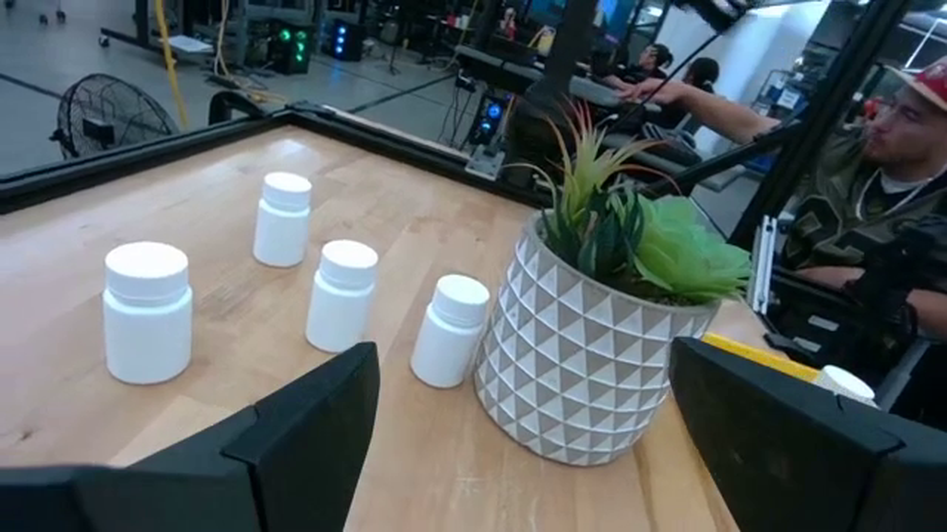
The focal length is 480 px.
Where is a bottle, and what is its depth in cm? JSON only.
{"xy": [145, 294], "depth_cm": 23.7}
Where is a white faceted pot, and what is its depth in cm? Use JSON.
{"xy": [573, 352], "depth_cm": 26.9}
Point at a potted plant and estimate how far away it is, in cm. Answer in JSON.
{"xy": [623, 274], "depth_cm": 25.8}
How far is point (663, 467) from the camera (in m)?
0.330
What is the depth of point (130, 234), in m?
0.374
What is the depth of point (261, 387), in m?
0.285
